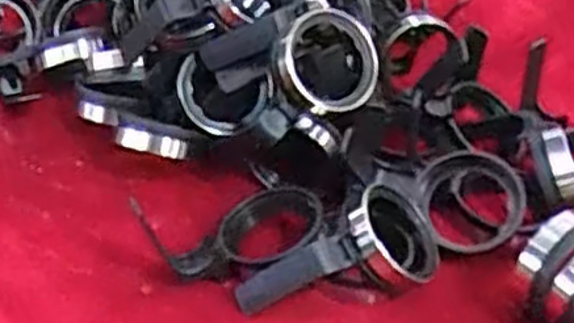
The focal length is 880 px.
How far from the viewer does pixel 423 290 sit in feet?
1.89

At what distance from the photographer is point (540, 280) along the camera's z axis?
1.767 ft

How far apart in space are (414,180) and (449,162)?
0.093 feet

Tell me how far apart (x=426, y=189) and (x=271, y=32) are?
6.22 inches

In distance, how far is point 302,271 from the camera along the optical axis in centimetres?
53.6

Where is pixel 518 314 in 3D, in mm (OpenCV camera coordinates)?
(140, 93, 555)

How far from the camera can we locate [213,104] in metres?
0.65

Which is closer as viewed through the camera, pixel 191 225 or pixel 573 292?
pixel 573 292

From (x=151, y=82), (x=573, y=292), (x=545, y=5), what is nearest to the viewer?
(x=573, y=292)

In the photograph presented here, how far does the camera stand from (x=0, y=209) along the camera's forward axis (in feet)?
2.09

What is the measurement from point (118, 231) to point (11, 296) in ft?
0.31

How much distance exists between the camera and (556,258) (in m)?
0.53

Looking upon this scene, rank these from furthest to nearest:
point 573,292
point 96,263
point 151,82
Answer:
point 151,82 → point 96,263 → point 573,292

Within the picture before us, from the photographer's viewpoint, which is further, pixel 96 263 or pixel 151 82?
pixel 151 82

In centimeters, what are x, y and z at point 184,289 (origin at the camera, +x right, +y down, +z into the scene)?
(-6.7, 8.4, 57.4)

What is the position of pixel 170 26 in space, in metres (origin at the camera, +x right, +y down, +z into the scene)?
(-0.085, -0.098, 0.631)

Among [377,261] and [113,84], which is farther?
[113,84]

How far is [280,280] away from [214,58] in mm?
192

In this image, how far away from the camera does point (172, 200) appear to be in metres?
0.64

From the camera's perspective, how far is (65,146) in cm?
68.8

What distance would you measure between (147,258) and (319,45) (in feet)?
0.63

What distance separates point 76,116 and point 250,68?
158mm

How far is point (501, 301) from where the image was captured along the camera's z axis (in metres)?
0.56
